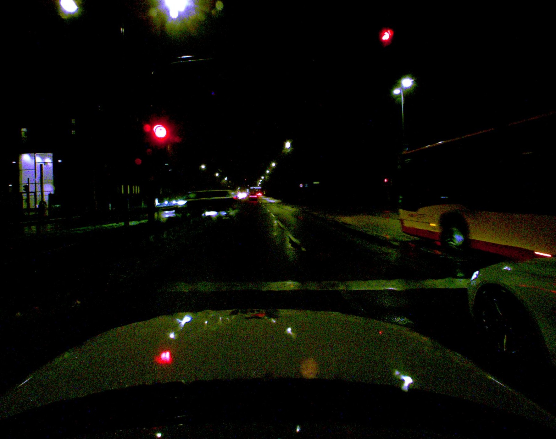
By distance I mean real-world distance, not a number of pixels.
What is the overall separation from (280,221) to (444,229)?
9500mm

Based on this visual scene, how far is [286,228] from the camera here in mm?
13678

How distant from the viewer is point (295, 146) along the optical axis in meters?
56.3

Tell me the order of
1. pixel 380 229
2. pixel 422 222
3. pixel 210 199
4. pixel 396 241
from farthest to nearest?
pixel 210 199
pixel 380 229
pixel 396 241
pixel 422 222

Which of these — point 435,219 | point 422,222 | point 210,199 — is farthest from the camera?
point 210,199

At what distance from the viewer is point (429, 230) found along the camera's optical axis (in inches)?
346

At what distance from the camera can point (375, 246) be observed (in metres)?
9.09

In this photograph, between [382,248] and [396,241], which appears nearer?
[382,248]

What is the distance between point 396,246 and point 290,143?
1801 inches

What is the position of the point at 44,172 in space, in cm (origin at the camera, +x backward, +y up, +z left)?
(-2652, 431, 2186)

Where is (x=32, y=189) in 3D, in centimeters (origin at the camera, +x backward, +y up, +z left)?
(-2613, 267, 2257)

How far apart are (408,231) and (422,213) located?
906 millimetres

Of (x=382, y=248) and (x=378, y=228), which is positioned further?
(x=378, y=228)

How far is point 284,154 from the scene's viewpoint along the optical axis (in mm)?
57350

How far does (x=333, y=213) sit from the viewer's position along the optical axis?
21589 mm

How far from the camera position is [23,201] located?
30175 millimetres

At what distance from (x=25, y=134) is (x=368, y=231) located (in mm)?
48241

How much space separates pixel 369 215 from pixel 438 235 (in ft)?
35.5

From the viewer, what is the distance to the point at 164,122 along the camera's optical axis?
833 centimetres

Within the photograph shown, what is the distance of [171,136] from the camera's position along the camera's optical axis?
27.6ft

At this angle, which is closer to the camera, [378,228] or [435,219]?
[435,219]

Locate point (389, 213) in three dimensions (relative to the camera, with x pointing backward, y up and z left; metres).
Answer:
(-19.97, 0.41, -7.00)

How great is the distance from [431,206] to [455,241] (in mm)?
1225
